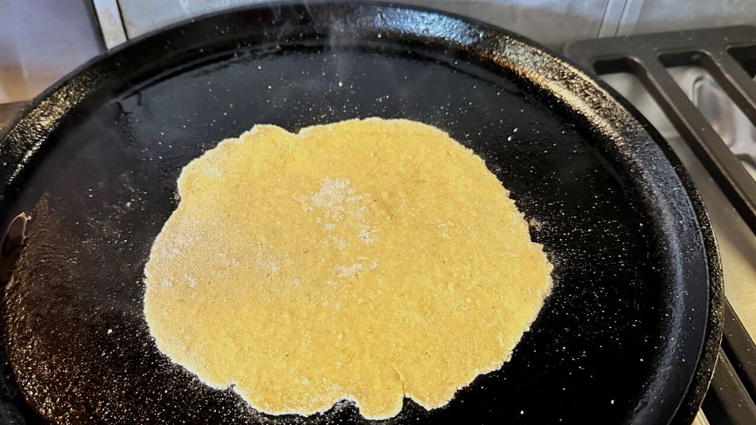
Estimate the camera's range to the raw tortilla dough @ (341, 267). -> Around 31.6 centimetres.
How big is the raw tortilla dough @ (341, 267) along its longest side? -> Around 14.0 centimetres.
